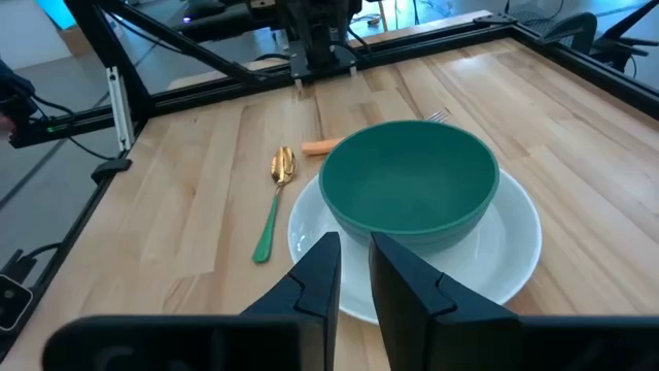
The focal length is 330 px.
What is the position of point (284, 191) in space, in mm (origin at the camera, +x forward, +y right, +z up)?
(417, -54, -5)

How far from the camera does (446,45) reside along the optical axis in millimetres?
647

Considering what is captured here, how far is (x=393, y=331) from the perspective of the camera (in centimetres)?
8.0

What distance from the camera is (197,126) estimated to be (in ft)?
1.960

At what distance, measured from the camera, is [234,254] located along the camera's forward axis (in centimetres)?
35.3

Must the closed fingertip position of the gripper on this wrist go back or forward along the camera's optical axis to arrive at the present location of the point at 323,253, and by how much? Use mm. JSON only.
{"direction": "back", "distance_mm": 23}

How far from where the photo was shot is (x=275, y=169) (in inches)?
17.03

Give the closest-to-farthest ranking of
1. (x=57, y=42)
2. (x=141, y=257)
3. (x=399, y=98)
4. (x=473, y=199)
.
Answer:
(x=473, y=199) < (x=141, y=257) < (x=399, y=98) < (x=57, y=42)

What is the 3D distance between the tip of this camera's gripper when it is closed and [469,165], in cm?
23.8

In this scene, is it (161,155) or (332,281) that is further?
(161,155)

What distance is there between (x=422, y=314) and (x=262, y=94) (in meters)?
0.639

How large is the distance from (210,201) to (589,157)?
0.448m

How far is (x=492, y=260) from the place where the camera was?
28.6cm

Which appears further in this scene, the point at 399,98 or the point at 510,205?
the point at 399,98

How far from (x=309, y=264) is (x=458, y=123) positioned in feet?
1.427

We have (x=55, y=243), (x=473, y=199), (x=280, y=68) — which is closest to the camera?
(x=473, y=199)

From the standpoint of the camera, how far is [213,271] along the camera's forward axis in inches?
13.39

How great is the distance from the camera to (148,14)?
0.570 m

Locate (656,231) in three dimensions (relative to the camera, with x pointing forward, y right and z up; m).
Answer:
(0.286, 0.284, -0.038)

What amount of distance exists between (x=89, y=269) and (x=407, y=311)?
42.2 centimetres

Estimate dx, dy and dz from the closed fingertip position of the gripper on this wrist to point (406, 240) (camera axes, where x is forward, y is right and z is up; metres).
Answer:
(0.132, 0.046, -0.020)

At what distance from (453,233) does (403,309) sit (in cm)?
19.3

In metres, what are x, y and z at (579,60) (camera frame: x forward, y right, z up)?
(0.497, 0.379, 0.191)

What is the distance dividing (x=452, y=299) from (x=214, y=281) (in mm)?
307

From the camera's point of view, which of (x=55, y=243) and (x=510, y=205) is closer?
(x=510, y=205)

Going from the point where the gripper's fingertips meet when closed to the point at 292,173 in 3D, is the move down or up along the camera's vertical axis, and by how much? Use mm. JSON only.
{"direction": "up", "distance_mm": 36}

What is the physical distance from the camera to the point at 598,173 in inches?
13.65
